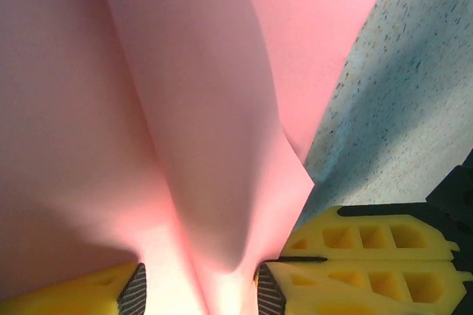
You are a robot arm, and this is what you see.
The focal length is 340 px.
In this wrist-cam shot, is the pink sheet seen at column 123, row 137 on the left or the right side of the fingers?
Left.
